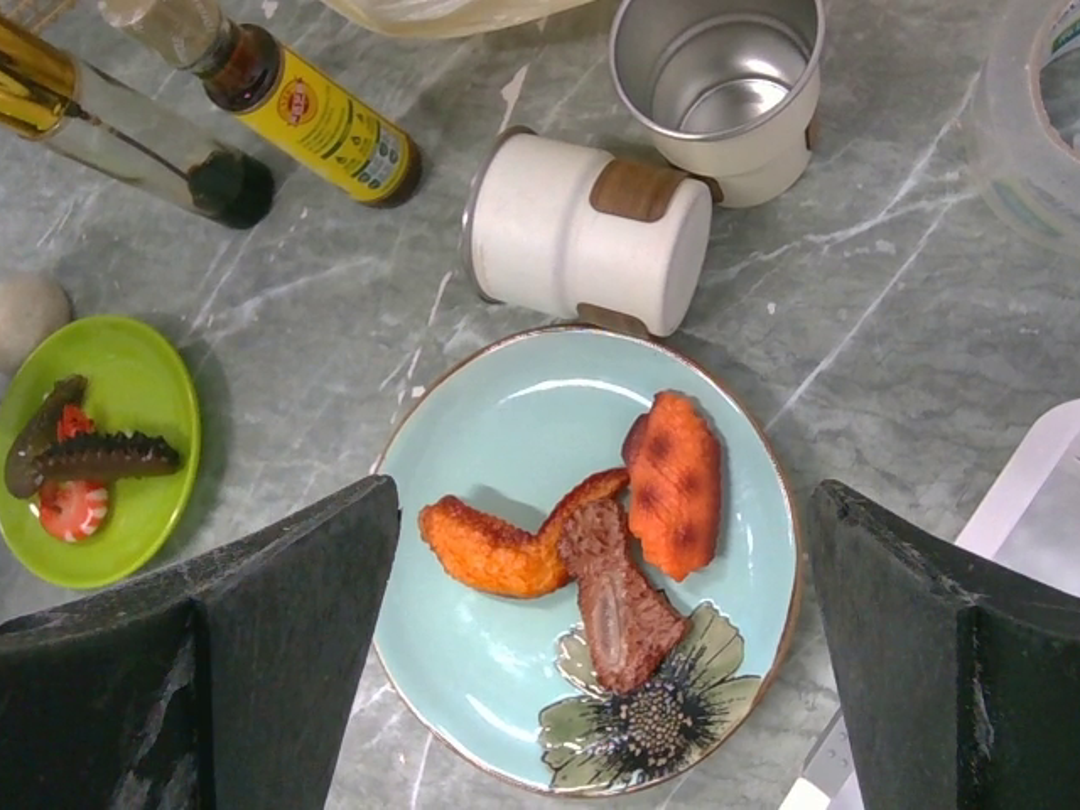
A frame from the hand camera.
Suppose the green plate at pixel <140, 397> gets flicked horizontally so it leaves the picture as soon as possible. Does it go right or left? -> left
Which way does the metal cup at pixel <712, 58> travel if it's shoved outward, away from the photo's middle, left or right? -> right
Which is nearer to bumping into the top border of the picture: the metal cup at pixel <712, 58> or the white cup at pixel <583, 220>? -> the metal cup
